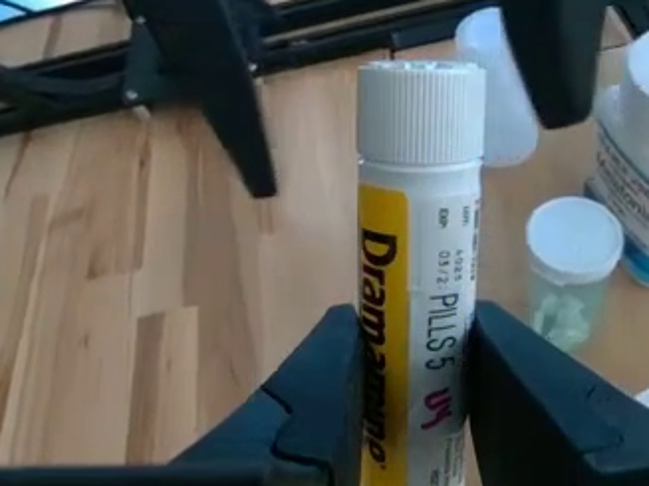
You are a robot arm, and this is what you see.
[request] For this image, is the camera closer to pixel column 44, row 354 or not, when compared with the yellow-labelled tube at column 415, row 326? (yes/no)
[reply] no
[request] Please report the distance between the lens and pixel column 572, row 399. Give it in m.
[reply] 0.071
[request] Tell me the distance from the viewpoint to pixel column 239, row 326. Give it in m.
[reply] 0.431
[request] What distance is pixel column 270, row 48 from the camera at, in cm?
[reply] 56.8
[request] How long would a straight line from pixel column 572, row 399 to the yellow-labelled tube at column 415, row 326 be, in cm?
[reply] 2.7
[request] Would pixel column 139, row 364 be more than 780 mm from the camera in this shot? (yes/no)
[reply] no
